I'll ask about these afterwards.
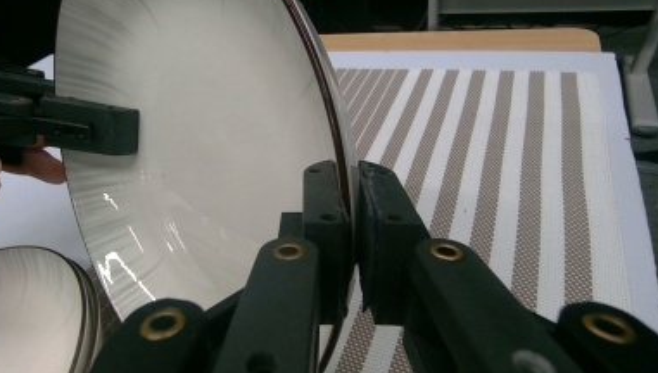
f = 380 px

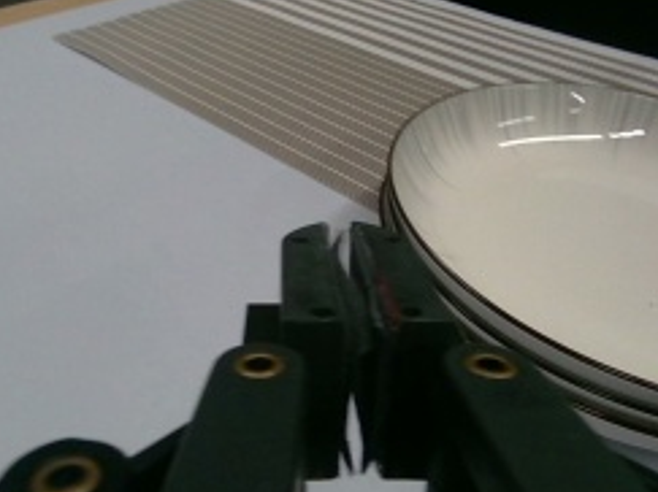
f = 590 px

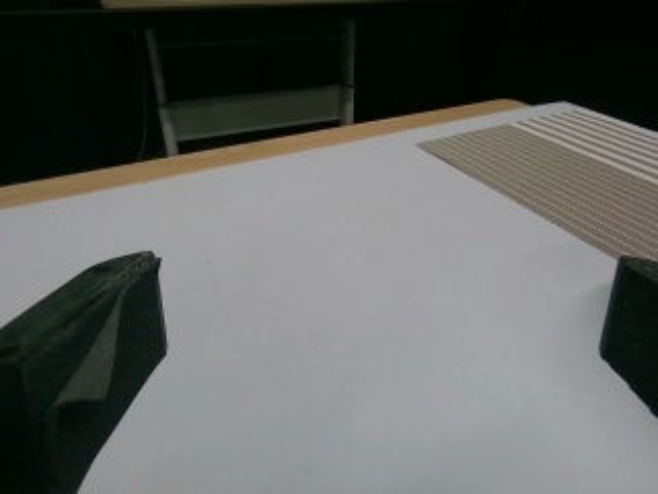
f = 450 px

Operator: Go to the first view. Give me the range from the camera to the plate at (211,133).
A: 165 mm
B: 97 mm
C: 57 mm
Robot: A
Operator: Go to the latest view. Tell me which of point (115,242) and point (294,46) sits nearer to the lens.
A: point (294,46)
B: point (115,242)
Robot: B
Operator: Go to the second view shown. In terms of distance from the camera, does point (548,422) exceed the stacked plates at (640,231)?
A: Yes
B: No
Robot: B
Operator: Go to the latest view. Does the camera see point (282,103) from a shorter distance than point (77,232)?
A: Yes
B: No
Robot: B
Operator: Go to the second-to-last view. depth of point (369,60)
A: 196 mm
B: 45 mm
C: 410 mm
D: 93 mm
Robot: C
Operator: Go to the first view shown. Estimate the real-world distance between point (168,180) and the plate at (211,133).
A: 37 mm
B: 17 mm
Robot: A
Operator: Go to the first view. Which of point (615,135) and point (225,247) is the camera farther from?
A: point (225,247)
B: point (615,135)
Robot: B
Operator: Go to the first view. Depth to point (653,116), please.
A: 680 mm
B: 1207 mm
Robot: B
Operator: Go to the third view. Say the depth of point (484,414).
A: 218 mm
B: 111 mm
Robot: A
